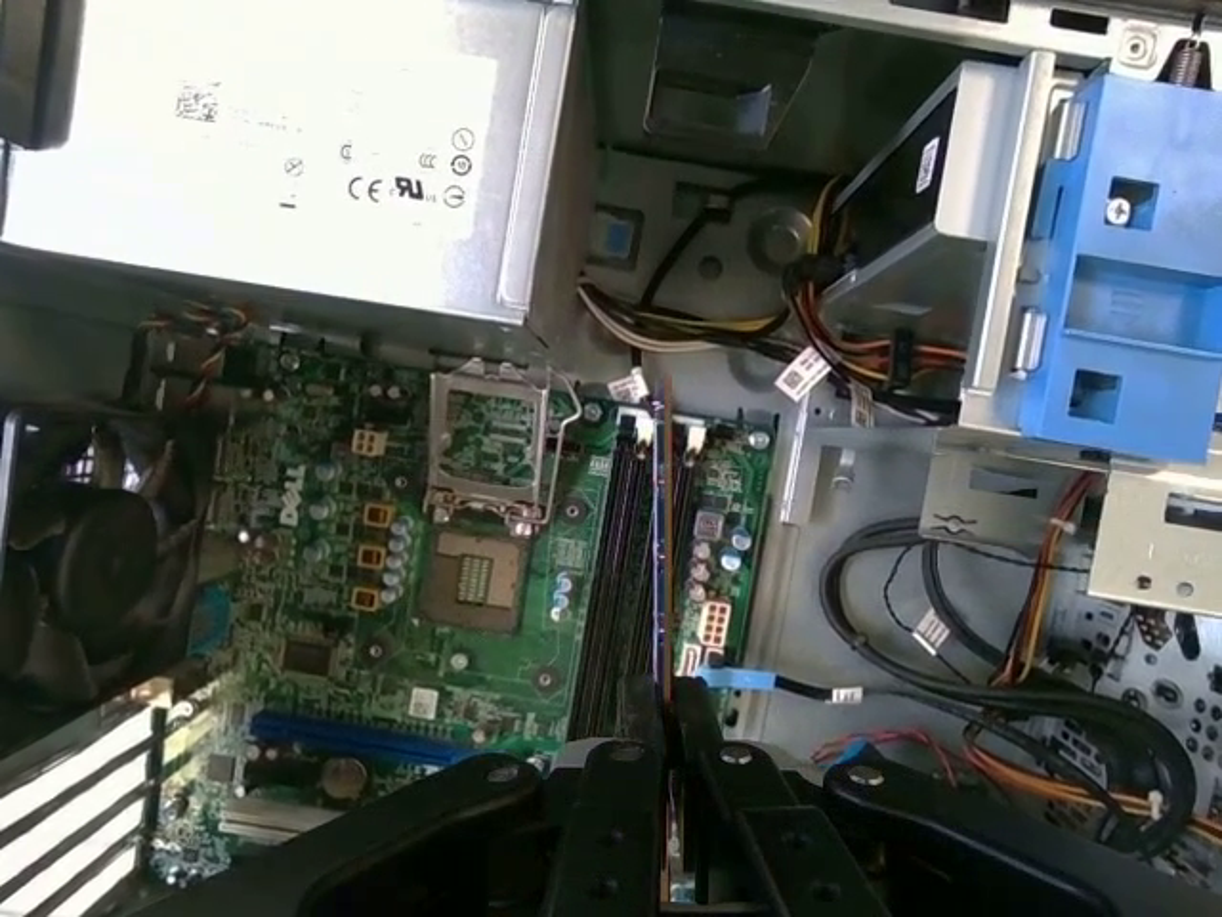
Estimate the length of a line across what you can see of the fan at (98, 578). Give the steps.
Real size ≈ 8.8 cm
Endpoints: (85, 703), (115, 418)
Apparent size = √((115 - 85)² + (703 - 418)²) = 287 px
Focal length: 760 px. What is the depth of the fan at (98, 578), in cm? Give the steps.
Depth = focal length · real size / apparent size = 760 · 8.8 / 287 = 23.3 cm
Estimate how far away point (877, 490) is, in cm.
33.3
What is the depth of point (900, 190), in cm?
20.8
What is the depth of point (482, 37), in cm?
17.7
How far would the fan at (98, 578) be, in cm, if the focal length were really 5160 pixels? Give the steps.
Depth = focal length · real size / apparent size = 5160 · 8.8 / 287 = 158.2 cm
